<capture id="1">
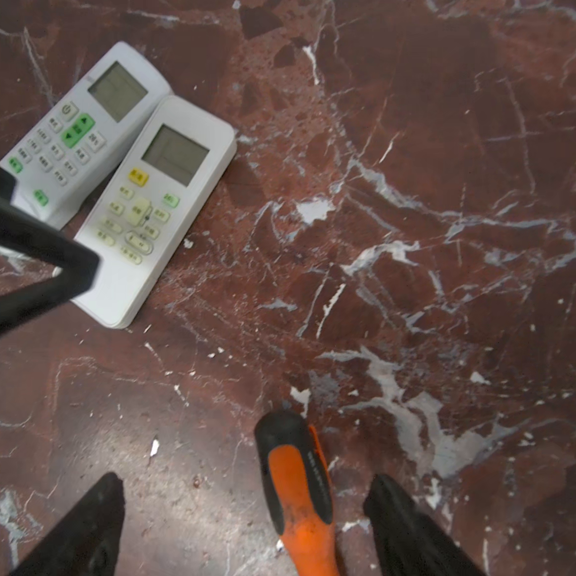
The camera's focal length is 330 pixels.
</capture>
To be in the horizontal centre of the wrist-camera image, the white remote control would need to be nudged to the right.
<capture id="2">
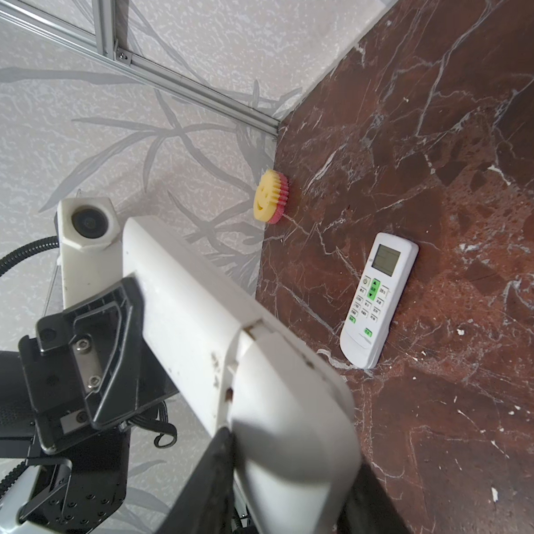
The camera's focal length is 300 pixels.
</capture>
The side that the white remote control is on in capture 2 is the right.
